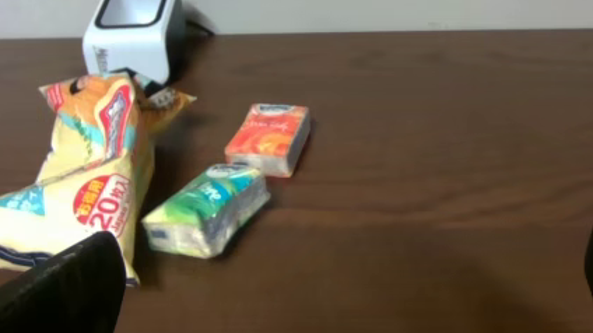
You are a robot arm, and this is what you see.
Prompt: Left/right offset of the snack bag at [9, 231] with respect to the end effector, in centimetres? Positive means left.
Response: 19.4

Prompt: After going 25 cm forward, am I still short of the snack bag at [9, 231]? Return a boolean.
Response: false

